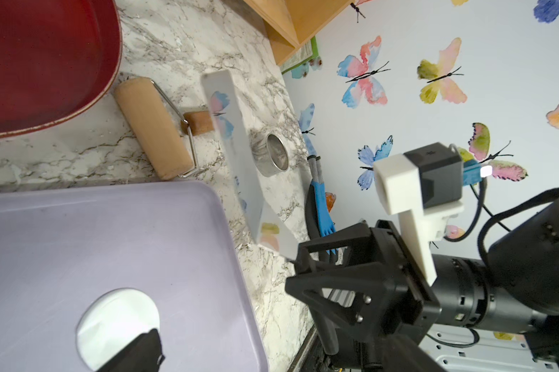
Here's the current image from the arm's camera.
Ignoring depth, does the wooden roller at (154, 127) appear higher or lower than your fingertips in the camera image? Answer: higher
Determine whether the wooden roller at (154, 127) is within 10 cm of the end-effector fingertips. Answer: no
